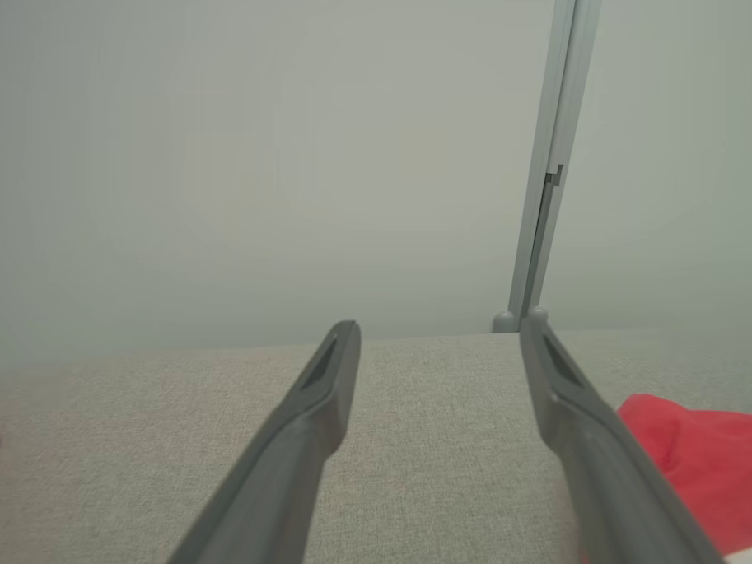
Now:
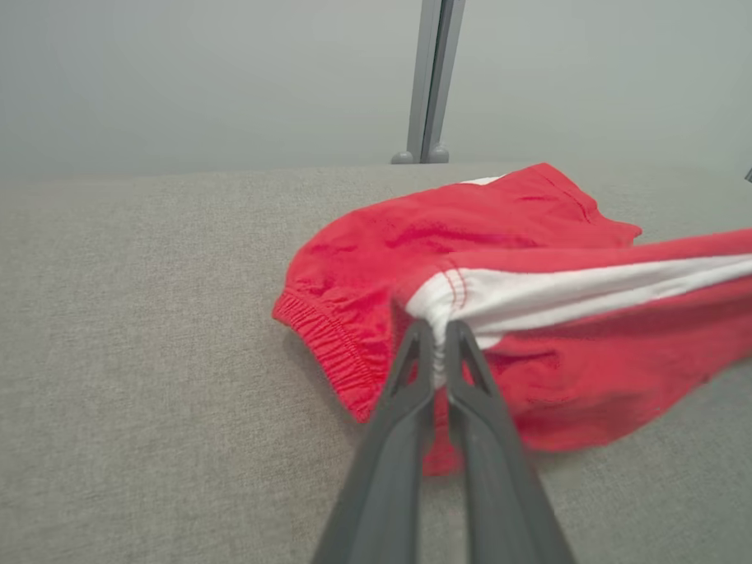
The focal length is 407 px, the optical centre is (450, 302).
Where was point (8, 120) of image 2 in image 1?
[183, 291]
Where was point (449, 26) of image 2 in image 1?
[549, 208]
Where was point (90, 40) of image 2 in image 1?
[259, 232]
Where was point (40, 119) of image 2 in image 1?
[208, 291]
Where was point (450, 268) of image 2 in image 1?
moved
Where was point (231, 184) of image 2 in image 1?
[366, 359]
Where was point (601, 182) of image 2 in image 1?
[728, 351]
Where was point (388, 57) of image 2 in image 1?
[495, 236]
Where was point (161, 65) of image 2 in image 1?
[310, 249]
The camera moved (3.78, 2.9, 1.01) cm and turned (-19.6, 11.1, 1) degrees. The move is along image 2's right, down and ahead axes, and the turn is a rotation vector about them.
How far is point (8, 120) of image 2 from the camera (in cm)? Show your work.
Match in image 1: (183, 291)
Lens distortion: too large to triangulate
Estimated depth ≈ 47.3 cm
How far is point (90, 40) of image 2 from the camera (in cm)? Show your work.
Match in image 1: (259, 232)
Lens distortion: too large to triangulate
Estimated depth ≈ 45.5 cm
